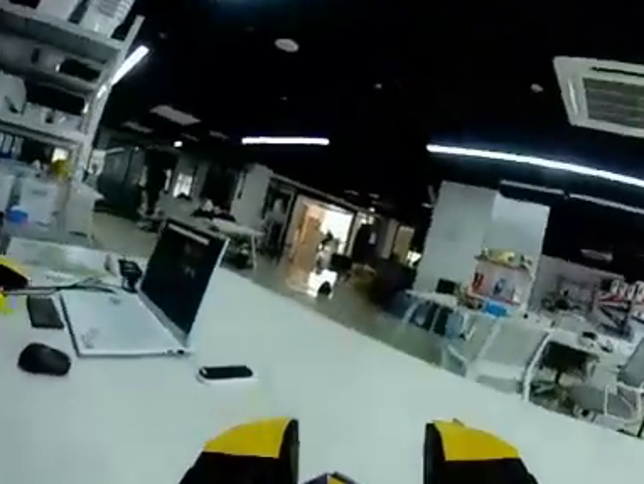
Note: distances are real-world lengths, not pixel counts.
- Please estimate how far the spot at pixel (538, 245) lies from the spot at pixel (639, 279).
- About 1.72 metres.
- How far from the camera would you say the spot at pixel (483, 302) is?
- About 3.24 metres.
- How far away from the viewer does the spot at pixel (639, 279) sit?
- About 3.14 metres.
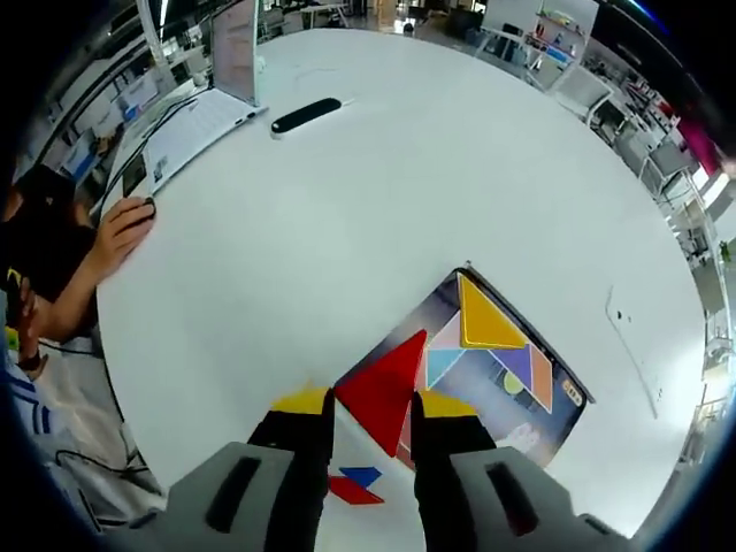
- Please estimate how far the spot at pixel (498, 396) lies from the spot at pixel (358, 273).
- About 0.16 metres.
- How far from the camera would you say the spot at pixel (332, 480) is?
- About 0.15 metres.
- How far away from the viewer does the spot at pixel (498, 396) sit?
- About 0.16 metres.
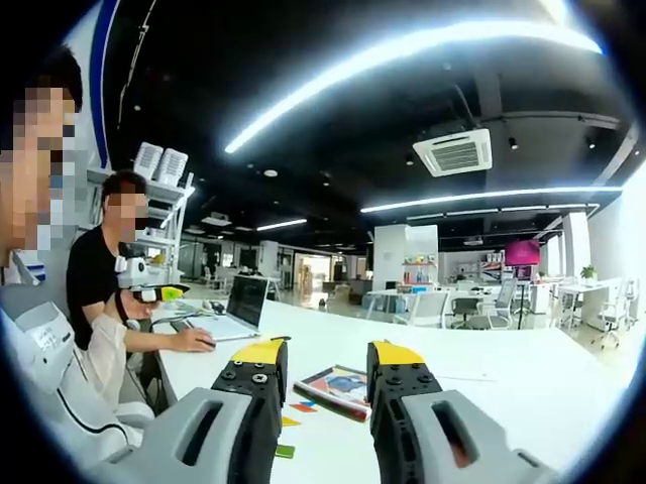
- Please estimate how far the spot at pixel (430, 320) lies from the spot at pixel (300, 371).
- About 1.95 metres.
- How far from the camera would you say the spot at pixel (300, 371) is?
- About 0.55 metres.
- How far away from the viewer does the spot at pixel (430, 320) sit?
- About 2.02 metres.
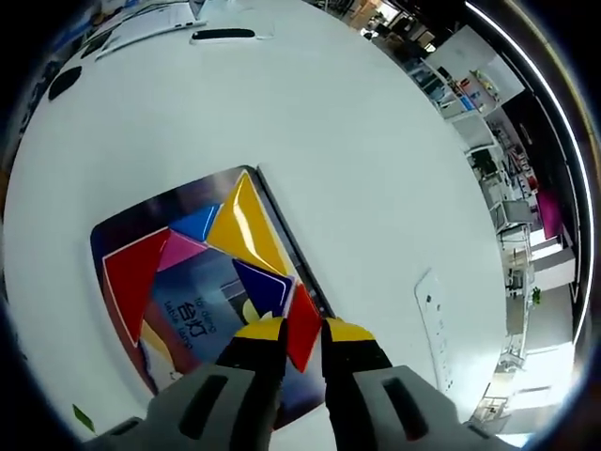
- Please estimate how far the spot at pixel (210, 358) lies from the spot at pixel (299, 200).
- About 0.15 metres.
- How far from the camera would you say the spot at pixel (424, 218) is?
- About 0.25 metres.
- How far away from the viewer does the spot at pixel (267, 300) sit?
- About 0.12 metres.
